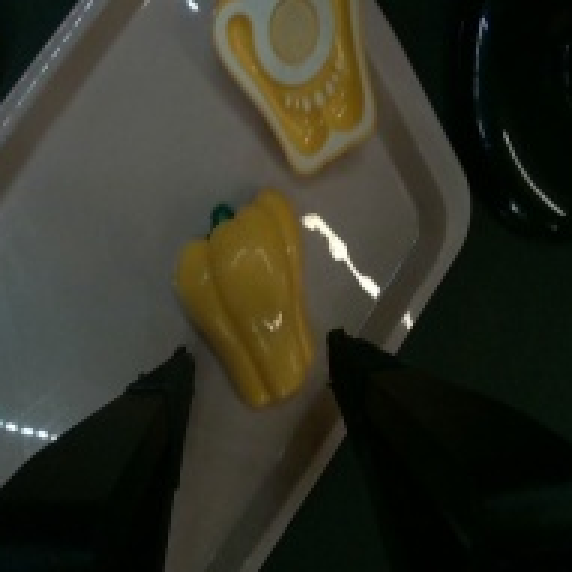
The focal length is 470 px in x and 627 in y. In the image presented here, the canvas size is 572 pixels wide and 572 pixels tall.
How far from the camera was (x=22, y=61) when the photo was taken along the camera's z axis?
0.156 m

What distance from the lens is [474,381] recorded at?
22.4 cm

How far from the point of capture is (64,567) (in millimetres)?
66

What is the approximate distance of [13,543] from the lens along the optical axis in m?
0.066
